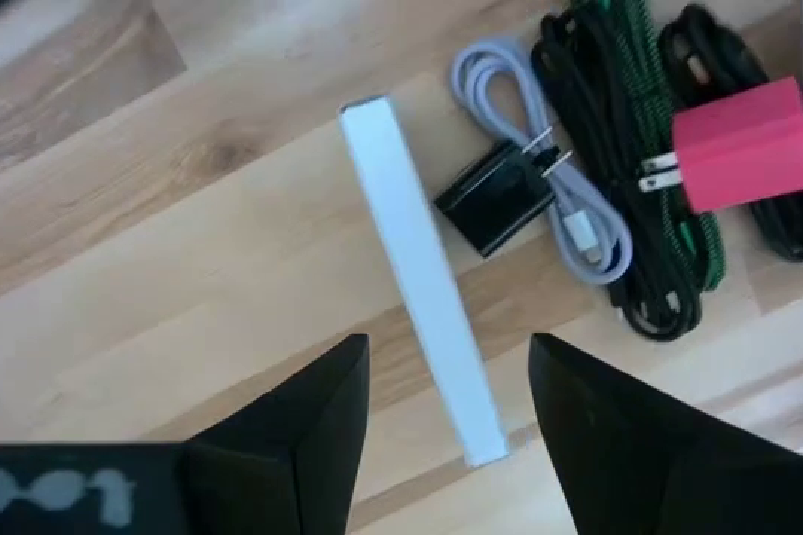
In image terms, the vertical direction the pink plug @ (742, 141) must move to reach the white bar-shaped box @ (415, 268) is down.
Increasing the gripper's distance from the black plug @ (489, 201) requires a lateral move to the left.
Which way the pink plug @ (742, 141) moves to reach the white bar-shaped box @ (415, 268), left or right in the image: left.
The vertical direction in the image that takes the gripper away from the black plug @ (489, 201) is down.
